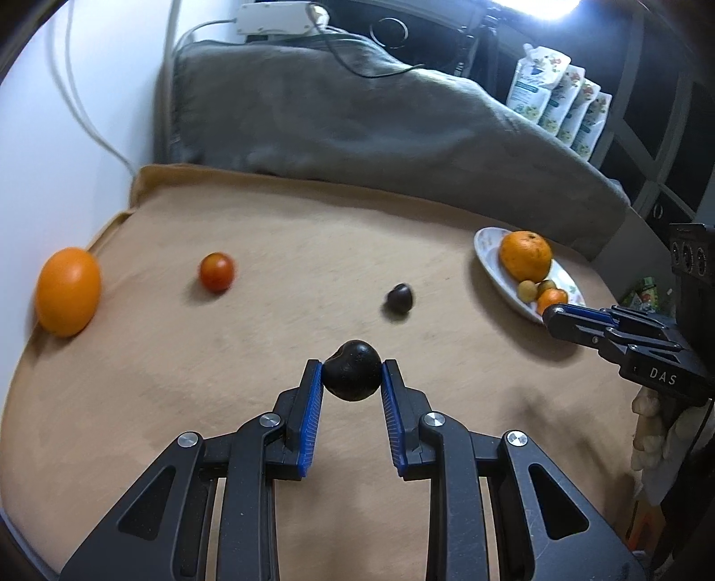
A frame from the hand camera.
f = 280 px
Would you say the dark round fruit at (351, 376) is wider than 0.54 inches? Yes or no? yes
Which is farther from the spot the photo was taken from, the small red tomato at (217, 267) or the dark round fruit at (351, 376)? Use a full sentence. From the camera's viewpoint, the farther of the small red tomato at (217, 267) and the dark round fruit at (351, 376) is the small red tomato.
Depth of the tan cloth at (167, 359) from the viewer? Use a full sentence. The distance from the camera to the tan cloth at (167, 359) is 15.2 centimeters.
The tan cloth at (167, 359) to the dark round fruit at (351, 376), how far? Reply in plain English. Straight-line distance, the tan cloth at (167, 359) to the dark round fruit at (351, 376): 13.2 centimeters.
